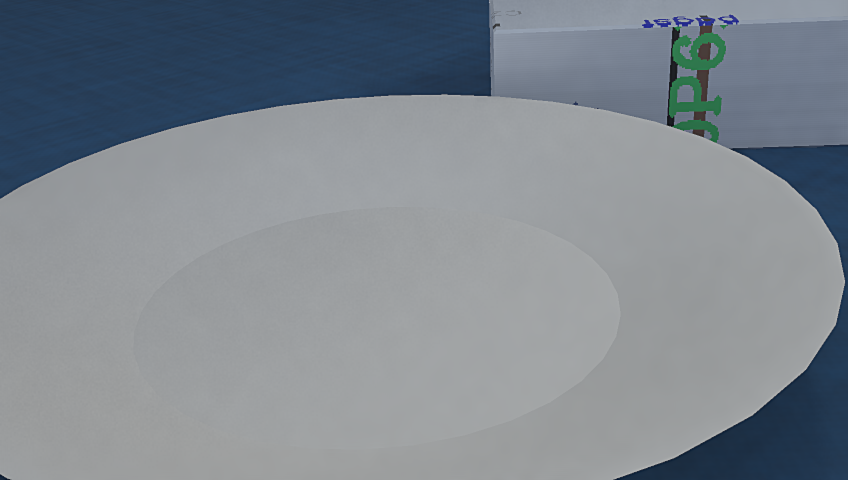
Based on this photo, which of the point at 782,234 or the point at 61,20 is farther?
the point at 61,20

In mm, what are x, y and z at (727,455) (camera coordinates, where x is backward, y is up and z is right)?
(-151, -33, 46)

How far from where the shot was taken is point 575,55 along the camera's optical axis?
0.256 m

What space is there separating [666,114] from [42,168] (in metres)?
0.171

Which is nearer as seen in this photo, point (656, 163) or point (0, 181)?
point (656, 163)

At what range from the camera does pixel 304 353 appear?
17.6 centimetres

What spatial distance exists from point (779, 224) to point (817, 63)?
0.301 feet

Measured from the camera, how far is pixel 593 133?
23.3cm

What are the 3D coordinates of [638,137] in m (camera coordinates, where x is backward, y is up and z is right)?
(-0.226, 0.023, 0.048)

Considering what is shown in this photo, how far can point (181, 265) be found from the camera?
20.9cm

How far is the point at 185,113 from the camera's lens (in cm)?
31.8

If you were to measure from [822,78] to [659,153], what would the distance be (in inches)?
2.62

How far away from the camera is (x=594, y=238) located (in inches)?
8.19

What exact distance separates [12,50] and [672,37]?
0.277 metres

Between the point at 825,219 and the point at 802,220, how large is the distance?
0.168 feet

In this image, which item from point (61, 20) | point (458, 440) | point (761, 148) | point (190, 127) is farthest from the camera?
point (61, 20)

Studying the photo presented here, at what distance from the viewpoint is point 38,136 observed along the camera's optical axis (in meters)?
0.305

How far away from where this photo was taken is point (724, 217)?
192 millimetres

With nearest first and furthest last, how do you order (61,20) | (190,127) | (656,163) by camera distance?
(656,163) < (190,127) < (61,20)

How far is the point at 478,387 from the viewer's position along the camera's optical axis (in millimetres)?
164

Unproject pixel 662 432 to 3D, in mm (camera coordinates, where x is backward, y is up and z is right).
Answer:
(-126, -24, 30)

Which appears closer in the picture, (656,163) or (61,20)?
(656,163)

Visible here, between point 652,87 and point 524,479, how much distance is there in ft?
0.531
